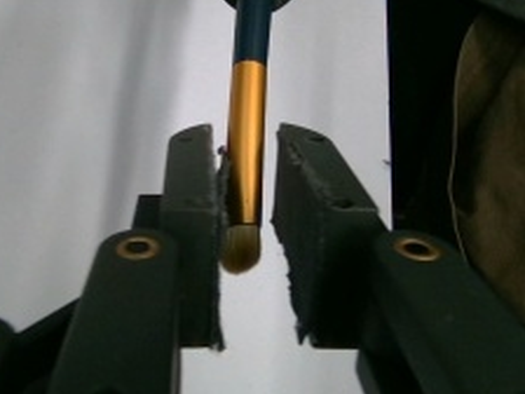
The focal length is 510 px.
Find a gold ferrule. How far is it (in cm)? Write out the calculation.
Pixel: (247, 94)
Endpoints: (242, 224), (249, 62)
Size in pixels = √((249 − 242)² + (224 − 62)²) = 162 px
Real size ≈ 3.1 cm
Distance = focal length × real size / size in pixels = 510 × 3.1 / 162 = 9.8 cm
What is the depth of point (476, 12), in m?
0.33
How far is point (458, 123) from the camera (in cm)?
29.8
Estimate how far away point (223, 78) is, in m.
0.21
